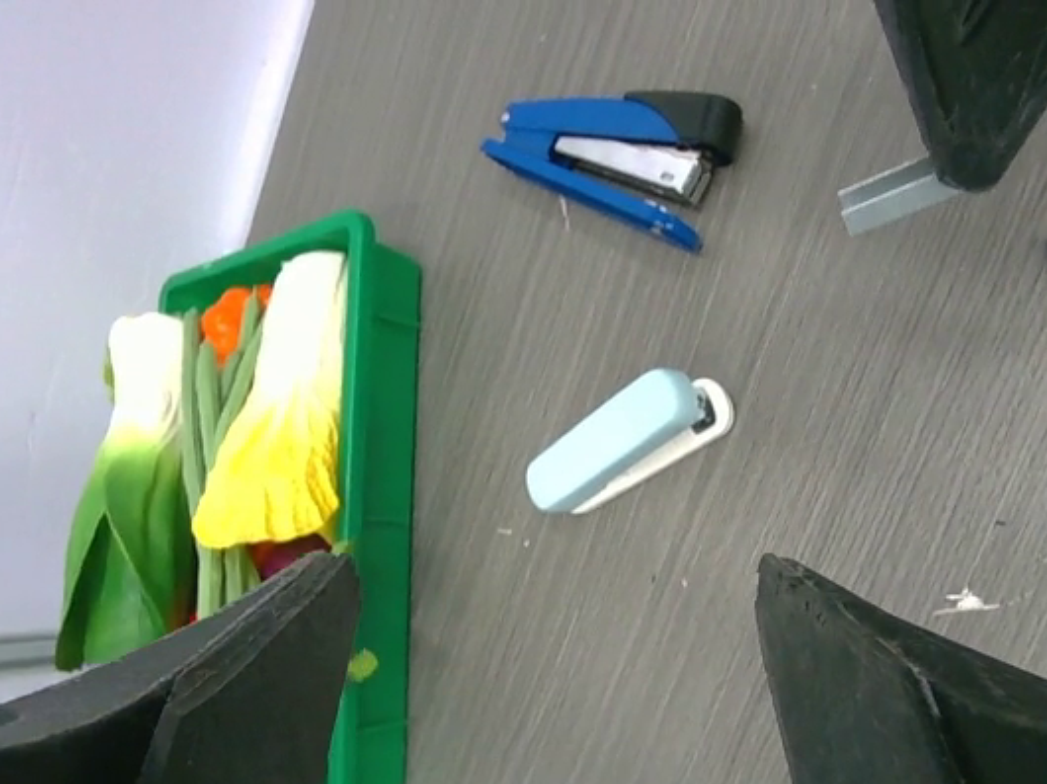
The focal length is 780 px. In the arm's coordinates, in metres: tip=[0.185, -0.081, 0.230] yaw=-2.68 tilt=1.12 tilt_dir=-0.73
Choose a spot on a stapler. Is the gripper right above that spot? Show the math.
Stapler: at (609, 162)
Spot straight below the gripper: (874, 569)
Error right in the image ≈ -0.114 m
Error up in the image ≈ 0.205 m
Image right, in the arm's axes = (cos(yaw), sin(yaw)) = (cos(-2.68), sin(-2.68)) = (-0.895, -0.445)
Image up, in the arm's axes = (-sin(yaw), cos(yaw)) = (0.445, -0.895)
Move = error right · image right + error up · image up = -0.114 · (-0.895, -0.445) + 0.205 · (0.445, -0.895) = (0.193, -0.133) m
New position = tip + move = (0.185, -0.081) + (0.193, -0.133) = (0.378, -0.214) m
Distance to move = √(0.193² + (-0.133)²) = 0.234 m
Lined up (within 0.02 m)? 0.234 ≥ 0.02, so no
